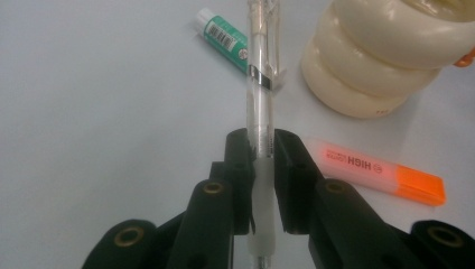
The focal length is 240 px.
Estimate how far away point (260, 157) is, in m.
0.09
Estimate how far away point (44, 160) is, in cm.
16.5
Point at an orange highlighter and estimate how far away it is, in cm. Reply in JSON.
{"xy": [345, 165], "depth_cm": 18.5}
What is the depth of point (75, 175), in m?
0.16
